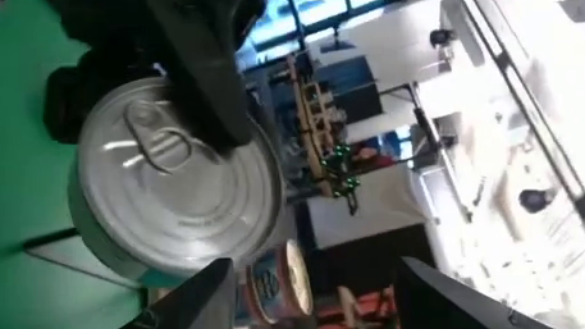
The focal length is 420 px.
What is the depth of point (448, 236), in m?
4.908
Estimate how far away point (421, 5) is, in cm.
461.1
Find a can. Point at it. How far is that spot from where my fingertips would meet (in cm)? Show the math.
Where the fingertips would meet: pixel (325, 278), depth: about 10.9 cm
Can: pixel (177, 204), depth: about 16.2 cm
Forward = object depth - fingertip depth = 16.2 - 10.9 = 5.3 cm
Right of the fingertips: about -5.2 cm
Down from the fingertips: about -2.0 cm
Distance = sqrt(forward^2 + right^2 + down^2) = sqrt(5.3^2 + (-5.2)^2 + (-2.0)^2) = 7.7 cm
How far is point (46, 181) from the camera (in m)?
0.455
